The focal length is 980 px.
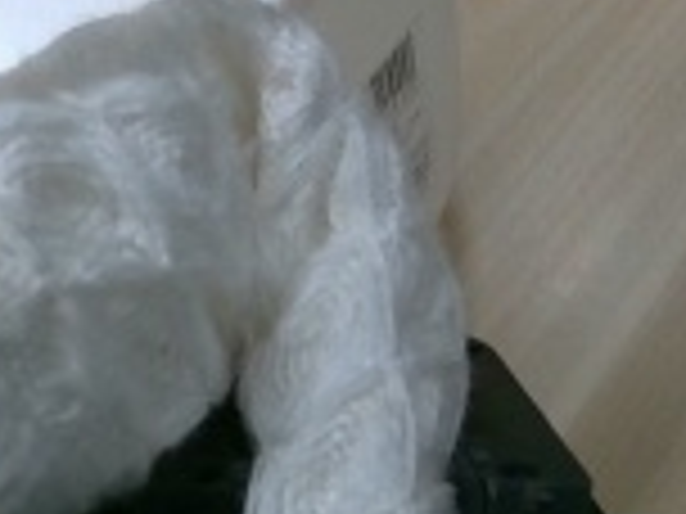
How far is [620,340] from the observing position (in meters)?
0.170

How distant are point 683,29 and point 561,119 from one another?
0.031 metres

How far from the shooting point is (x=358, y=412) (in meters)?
0.074

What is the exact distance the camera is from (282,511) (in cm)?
7.1

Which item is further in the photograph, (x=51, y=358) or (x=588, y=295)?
(x=588, y=295)

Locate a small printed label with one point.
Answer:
(408,96)

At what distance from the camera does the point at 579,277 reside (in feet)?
0.582

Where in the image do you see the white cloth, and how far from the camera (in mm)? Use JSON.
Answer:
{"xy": [74, 335], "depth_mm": 70}

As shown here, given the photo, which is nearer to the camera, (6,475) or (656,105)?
(6,475)

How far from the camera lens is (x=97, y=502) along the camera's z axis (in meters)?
0.075

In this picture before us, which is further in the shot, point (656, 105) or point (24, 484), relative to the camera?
point (656, 105)

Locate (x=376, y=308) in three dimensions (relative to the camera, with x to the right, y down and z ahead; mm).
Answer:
(2, 4, 78)

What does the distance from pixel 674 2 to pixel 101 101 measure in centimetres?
16.1

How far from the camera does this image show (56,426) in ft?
0.233

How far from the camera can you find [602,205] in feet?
0.605

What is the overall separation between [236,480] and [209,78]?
32 mm

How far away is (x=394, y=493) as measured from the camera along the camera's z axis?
2.76 inches

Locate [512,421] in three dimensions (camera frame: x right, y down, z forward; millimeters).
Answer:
(15, 15, 90)
